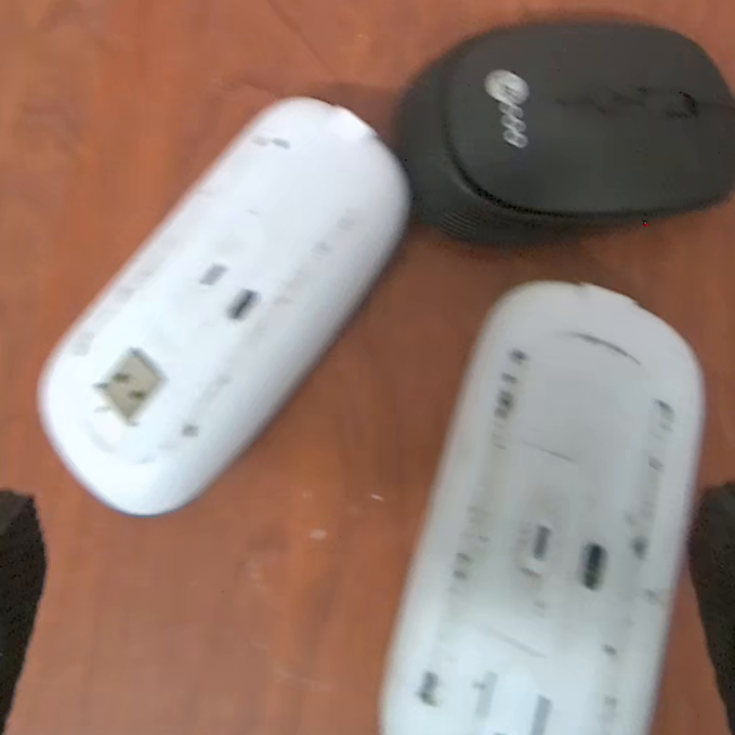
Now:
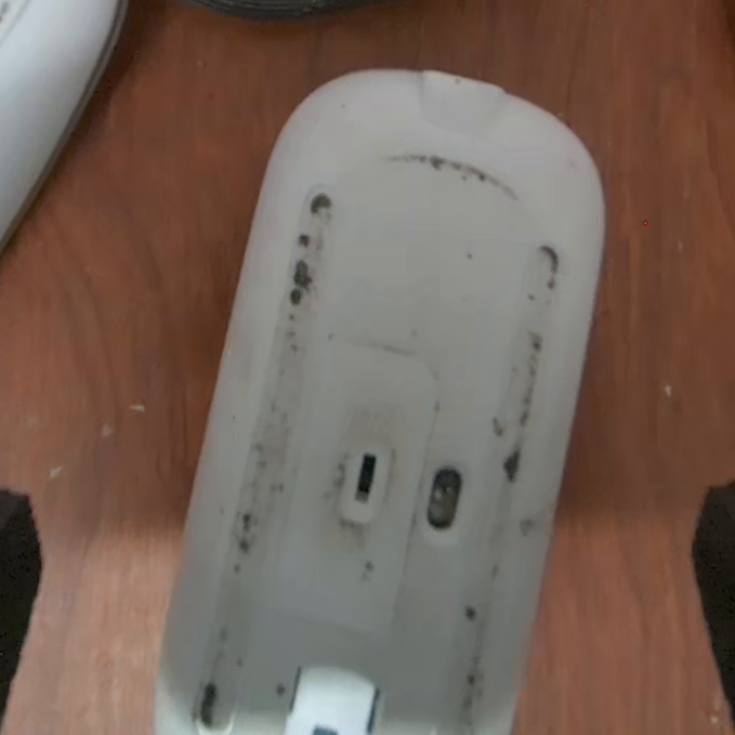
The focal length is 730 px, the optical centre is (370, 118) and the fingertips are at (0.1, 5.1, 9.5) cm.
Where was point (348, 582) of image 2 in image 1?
[527, 614]
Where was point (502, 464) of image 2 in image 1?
[633, 546]
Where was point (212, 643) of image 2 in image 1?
[434, 642]
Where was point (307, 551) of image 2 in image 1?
[501, 587]
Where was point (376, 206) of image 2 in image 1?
[552, 361]
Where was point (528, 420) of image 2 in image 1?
[651, 518]
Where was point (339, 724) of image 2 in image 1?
[513, 732]
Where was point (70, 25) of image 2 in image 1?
[378, 235]
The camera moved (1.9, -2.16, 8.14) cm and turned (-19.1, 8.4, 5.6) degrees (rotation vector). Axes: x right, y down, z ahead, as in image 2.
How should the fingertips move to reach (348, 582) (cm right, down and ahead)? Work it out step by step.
Match in image 1: (527, 614)
Lens distortion: small
With the camera's turn undone = (527, 614) rotated by (19.1, -8.4, -5.6) degrees = (432, 299)
Shift in y = 299 - 582 = -283 px
Pixels from centre = 299 - 118 = 181 px
Depth = (focal length · move down - pixels from centre · move ahead) / shift = (730 · (-2.16) - 181 · 8.14) / (-283) = (-1576.8 - 1473.34) / (-283) = -3050.14 / (-283) = 10.8 cm
Right of the camera ≈ -0.3 cm
Down from the camera ≈ 6.4 cm
From the fingertips = (right, down, depth) - fingertips = (-0.3, 6.4, 10.8) - (0.1, 5.1, 9.5) = (-0.4, 1.3, 1.3) cm
Is that point where the fingertips would close? maybe
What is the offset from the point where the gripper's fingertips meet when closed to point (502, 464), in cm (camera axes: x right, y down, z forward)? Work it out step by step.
Match in image 1: (633, 546)
Lens distortion: small
With the camera's turn undone = (633, 546) rotated by (19.1, -8.4, -5.6) degrees = (517, 236)
Shift in y = 236 - 464 = -228 px
Pixels from centre = 236 - 118 = 118 px
Depth = (focal length · move down - pixels from centre · move ahead) / shift = (730 · (-2.16) - 118 · 8.14) / (-228) = (-1576.8 - 960.52) / (-228) = -2537.32 / (-228) = 11.1 cm
Right of the camera ≈ 2.0 cm
Down from the camera ≈ 4.9 cm
From the fingertips = (right, down, depth) - fingertips = (2.0, 4.9, 11.1) - (0.1, 5.1, 9.5) = (1.9, -0.2, 1.6) cm
Is that point where the fingertips would close? maybe
